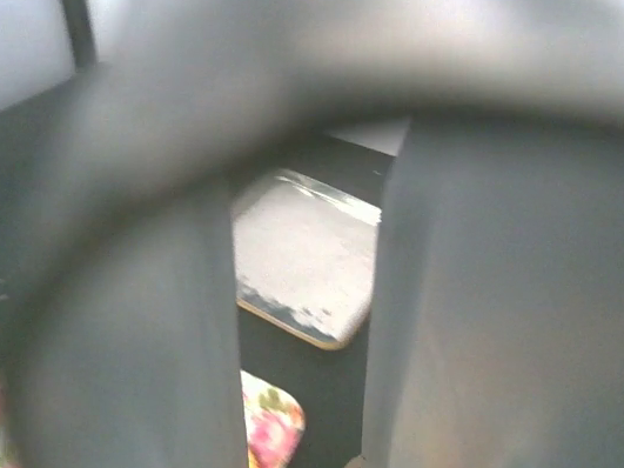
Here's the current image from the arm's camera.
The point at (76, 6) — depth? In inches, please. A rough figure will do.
~30in.
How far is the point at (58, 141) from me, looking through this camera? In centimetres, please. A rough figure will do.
~62cm.
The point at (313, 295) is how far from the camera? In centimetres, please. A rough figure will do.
~46cm.
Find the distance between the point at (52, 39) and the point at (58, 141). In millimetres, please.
~260mm.
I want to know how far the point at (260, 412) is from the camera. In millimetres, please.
~372mm.
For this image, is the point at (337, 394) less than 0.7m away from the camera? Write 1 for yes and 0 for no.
1
